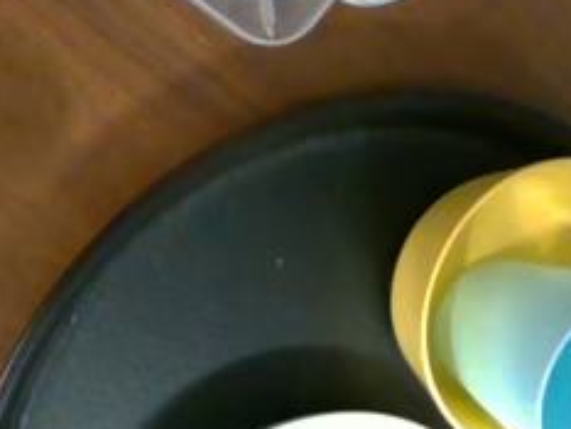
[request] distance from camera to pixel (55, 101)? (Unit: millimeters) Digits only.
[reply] 284
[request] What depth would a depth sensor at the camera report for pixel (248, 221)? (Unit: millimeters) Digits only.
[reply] 316
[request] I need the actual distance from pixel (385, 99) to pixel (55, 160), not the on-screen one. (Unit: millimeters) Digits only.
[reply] 132
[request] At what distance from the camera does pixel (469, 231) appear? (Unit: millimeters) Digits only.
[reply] 336
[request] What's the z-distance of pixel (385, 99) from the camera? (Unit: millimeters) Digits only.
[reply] 326
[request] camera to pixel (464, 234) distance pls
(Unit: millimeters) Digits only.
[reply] 335
